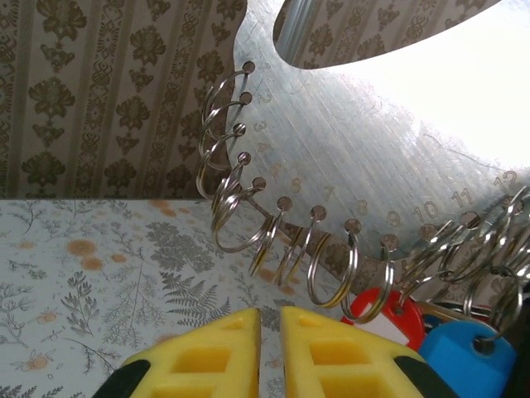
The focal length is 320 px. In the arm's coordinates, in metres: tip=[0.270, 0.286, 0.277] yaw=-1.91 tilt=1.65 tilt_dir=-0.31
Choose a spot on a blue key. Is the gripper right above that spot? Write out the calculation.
Blue key: pixel (475, 366)
Going straight down, the gripper lands at: (271, 322)
Offset right in the image ≈ 0.044 m
Offset up in the image ≈ -0.019 m
Image right, in the arm's axes = (cos(yaw), sin(yaw)) = (cos(-1.91), sin(-1.91)) = (-0.333, -0.943)
Image up, in the arm's axes = (-sin(yaw), cos(yaw)) = (0.943, -0.333)
Move = offset right × image right + offset up × image up = 0.044 × (-0.333, -0.943) + (-0.019) × (0.943, -0.333) = (-0.033, -0.035) m
New position = tip + move = (0.270, 0.286) + (-0.033, -0.035) = (0.237, 0.251) m
Distance to move = √((-0.033)² + (-0.035)²) = 0.048 m
Lined up (within 0.02 m)? 0.048 ≥ 0.02, so no
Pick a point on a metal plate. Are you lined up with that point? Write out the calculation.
Metal plate: pixel (407, 138)
Going straight down, the gripper lands at: (271, 322)
Offset right in the image ≈ 0.016 m
Offset up in the image ≈ 0.007 m
Image right, in the arm's axes = (cos(yaw), sin(yaw)) = (cos(-1.91), sin(-1.91)) = (-0.333, -0.943)
Image up, in the arm's axes = (-sin(yaw), cos(yaw)) = (0.943, -0.333)
Move = offset right × image right + offset up × image up = 0.016 × (-0.333, -0.943) + 0.007 × (0.943, -0.333) = (0.001, -0.017) m
New position = tip + move = (0.270, 0.286) + (0.001, -0.017) = (0.271, 0.269) m
Distance to move = √(0.001² + (-0.017)²) = 0.017 m
Lined up (within 0.02 m)? 0.017 < 0.02, so yes
